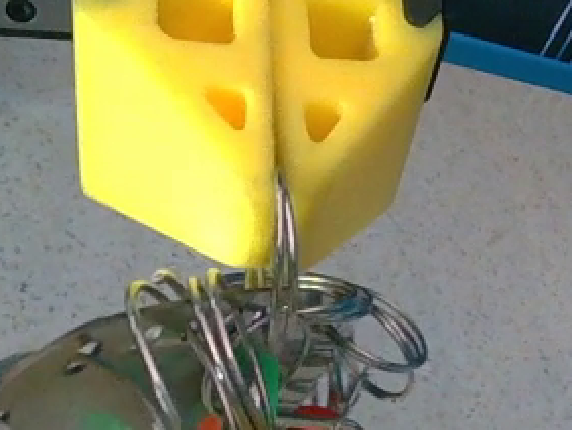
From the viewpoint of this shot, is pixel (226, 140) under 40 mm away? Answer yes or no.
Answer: no
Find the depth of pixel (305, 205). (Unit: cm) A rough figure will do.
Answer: roughly 10 cm
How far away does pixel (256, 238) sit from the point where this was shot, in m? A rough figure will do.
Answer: roughly 0.10 m
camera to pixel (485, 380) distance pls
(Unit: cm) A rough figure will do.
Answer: roughly 44 cm
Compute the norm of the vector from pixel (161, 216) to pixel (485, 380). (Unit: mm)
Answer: roughly 366 mm
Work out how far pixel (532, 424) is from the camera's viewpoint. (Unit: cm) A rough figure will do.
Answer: roughly 42 cm
